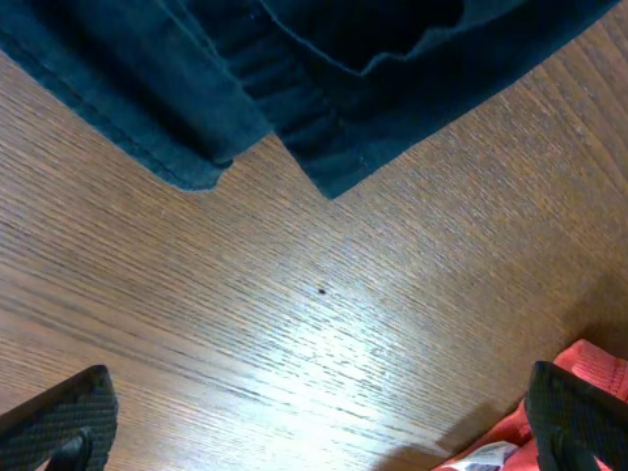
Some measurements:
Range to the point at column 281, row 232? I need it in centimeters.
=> 14.8
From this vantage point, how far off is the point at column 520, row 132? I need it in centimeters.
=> 13.9
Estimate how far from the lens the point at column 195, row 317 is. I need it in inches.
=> 6.4
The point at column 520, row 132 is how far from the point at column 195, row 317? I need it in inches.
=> 5.2
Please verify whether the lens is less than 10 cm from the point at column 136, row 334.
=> no
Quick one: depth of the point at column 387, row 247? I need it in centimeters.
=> 15.6
